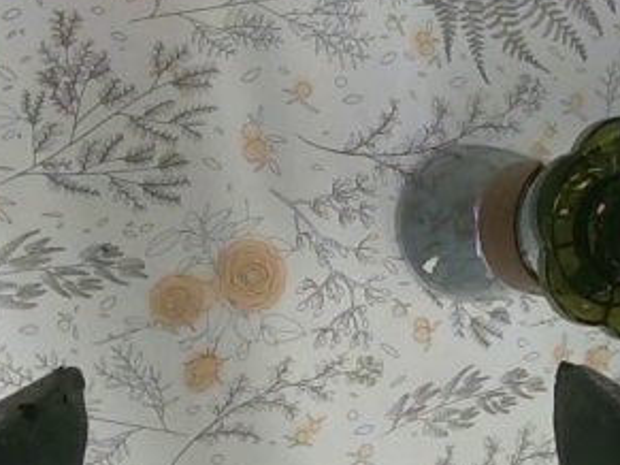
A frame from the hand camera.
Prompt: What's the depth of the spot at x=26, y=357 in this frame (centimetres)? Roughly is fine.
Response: Approximately 40 cm.

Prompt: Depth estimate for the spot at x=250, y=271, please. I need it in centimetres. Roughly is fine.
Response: Approximately 44 cm.

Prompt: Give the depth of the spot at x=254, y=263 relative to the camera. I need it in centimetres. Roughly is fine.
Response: Approximately 44 cm.

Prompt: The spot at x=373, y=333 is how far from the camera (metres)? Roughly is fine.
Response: Approximately 0.47 m.

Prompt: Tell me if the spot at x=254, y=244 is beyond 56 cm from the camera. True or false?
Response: False.

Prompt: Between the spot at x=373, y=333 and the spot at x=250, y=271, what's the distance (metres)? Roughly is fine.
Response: Approximately 0.08 m.

